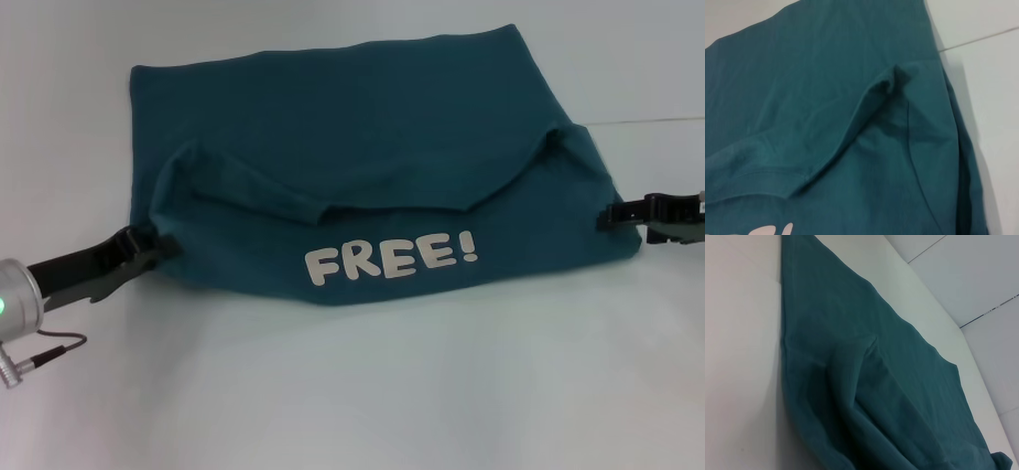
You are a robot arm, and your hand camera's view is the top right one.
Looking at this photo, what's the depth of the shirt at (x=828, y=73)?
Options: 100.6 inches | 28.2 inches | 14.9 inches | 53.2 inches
14.9 inches

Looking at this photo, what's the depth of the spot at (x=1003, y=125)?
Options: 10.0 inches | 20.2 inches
10.0 inches

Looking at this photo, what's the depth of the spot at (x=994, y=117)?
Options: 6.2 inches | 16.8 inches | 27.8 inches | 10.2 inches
10.2 inches

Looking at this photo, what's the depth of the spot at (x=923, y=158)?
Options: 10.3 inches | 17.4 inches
10.3 inches

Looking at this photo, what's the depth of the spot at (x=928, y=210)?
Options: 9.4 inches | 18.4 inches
9.4 inches

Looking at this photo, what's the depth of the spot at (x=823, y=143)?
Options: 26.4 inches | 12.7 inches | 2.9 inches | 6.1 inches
12.7 inches

